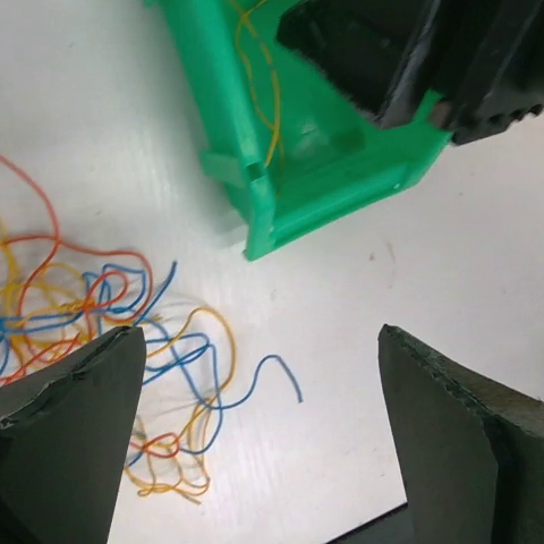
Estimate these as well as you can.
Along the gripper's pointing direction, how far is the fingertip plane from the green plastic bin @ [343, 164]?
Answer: In the pointing direction, the distance still to close between the jaws and the green plastic bin @ [343, 164] is 16.8 centimetres.
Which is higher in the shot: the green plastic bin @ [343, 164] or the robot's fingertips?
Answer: In the shot, the green plastic bin @ [343, 164] appears higher than the robot's fingertips.
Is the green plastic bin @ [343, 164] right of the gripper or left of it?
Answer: The side of the gripper that the green plastic bin @ [343, 164] is on is the right.
